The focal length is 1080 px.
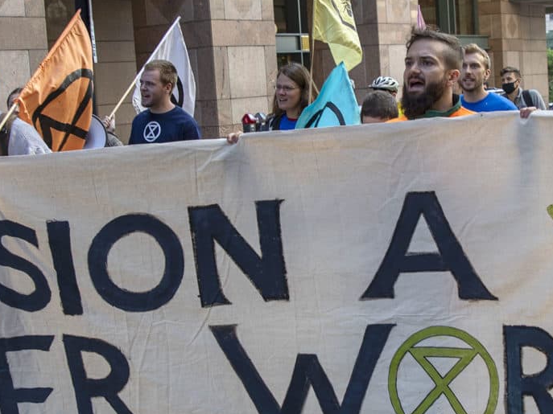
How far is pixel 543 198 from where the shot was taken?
123 inches

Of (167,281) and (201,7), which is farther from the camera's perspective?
(201,7)

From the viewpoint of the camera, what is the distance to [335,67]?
654 centimetres

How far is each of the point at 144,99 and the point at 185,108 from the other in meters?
0.83

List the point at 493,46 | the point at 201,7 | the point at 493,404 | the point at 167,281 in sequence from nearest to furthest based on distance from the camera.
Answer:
the point at 493,404 → the point at 167,281 → the point at 201,7 → the point at 493,46

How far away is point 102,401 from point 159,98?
398cm

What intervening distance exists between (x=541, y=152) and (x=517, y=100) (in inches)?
488

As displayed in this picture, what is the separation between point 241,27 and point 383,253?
12946 millimetres

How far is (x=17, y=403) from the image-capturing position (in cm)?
405

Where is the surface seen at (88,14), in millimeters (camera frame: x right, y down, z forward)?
(-1808, -1871, 10710)

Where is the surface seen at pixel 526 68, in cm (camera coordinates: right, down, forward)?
(709, -391, 3025)

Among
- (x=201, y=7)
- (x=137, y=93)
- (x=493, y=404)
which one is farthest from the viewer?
(x=201, y=7)

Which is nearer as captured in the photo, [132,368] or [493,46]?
[132,368]

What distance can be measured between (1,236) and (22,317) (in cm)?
31

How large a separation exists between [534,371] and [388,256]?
0.59 metres

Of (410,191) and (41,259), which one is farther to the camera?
(41,259)

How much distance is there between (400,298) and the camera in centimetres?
338

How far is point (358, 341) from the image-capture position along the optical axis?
136 inches

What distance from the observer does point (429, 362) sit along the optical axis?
3.32 meters

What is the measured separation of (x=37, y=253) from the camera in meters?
4.03

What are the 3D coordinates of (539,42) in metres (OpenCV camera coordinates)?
(7.75, -4.85, 31.47)

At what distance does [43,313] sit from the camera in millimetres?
4028

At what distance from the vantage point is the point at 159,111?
7.62 metres
